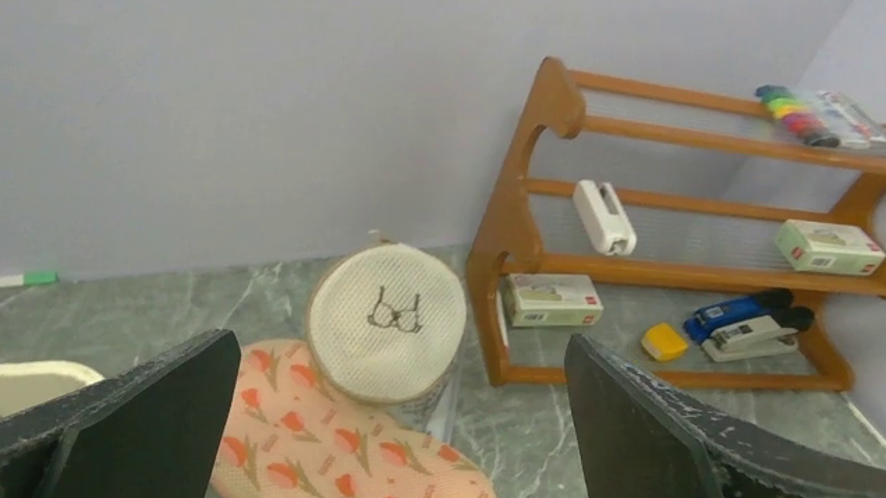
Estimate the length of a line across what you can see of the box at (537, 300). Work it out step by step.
True span ≈ 12.0 cm
Edges: (503, 300), (599, 300)
Span in the image = 599 - 503 = 96 px
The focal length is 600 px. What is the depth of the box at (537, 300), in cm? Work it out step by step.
Distance = focal length * true span / span in the image = 600 * 12.0 / 96 = 75.0 cm
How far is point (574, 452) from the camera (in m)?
0.633
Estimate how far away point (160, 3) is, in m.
0.515
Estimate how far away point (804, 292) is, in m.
0.812
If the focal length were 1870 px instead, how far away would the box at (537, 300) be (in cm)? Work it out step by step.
Distance = focal length * true span / span in the image = 1870 * 12.0 / 96 = 233.8 cm
